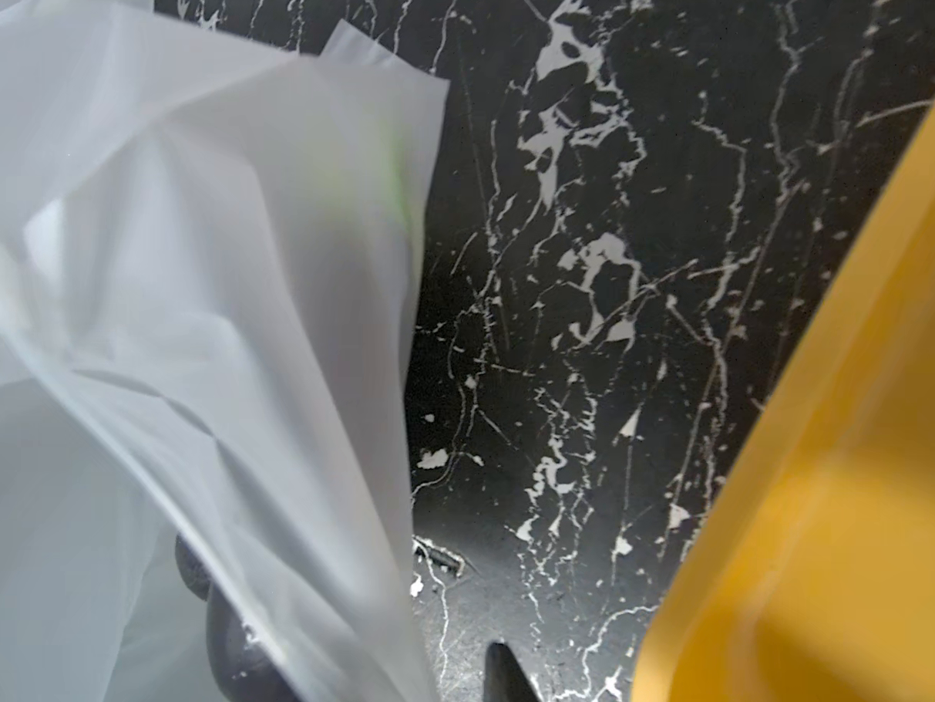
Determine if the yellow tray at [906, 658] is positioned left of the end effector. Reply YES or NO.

NO

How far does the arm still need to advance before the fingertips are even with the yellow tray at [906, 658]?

Something like 3.5 cm.

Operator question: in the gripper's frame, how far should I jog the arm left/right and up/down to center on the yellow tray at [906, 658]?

Move 13.8 cm right and 4.4 cm down.

